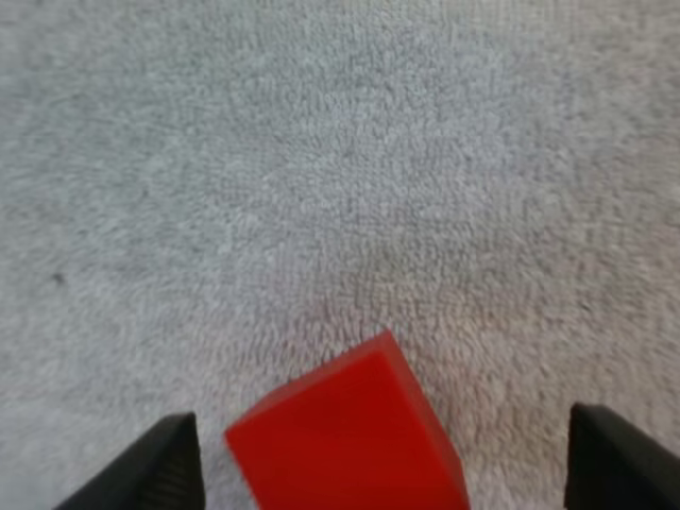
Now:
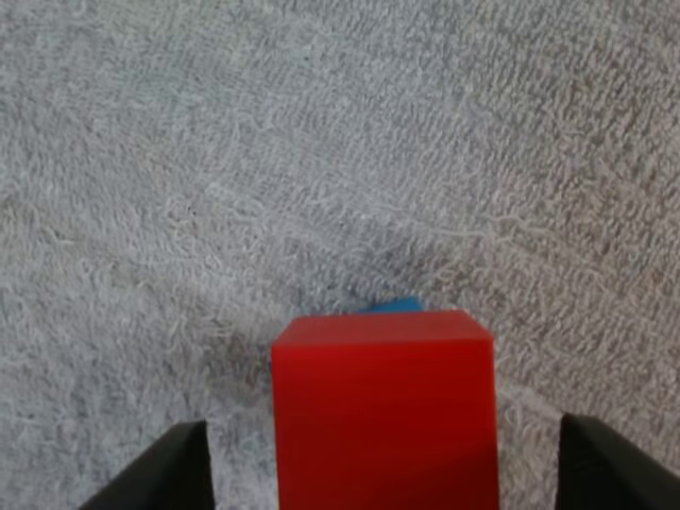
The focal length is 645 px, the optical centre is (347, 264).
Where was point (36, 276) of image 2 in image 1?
out of view
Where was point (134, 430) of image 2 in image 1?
out of view
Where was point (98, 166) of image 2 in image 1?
out of view
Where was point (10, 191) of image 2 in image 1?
out of view
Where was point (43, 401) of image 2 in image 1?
out of view
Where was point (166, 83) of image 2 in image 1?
out of view
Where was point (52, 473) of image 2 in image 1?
out of view
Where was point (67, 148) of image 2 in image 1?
out of view
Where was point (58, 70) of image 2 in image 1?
out of view
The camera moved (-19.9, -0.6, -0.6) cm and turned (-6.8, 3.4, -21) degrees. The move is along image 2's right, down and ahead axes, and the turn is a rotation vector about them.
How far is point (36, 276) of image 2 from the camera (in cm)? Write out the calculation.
Match in image 1: out of view, so can't triangulate
Estimated depth ~ 27.4 cm
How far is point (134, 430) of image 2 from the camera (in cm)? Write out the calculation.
Match in image 1: out of view, so can't triangulate
Estimated depth ~ 28.3 cm
